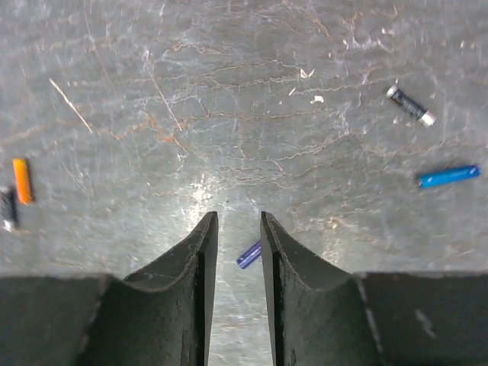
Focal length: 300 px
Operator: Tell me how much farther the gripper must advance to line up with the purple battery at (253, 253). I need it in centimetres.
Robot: 3.5
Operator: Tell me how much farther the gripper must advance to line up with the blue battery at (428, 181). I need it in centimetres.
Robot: 6.4
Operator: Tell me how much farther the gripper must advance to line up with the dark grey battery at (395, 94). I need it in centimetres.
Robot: 11.9
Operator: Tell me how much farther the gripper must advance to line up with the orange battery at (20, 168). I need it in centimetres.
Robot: 11.4
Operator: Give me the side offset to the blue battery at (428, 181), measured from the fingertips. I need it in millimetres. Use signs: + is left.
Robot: -146
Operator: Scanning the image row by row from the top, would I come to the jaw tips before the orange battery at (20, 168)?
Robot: no
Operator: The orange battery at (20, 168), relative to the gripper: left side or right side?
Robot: left
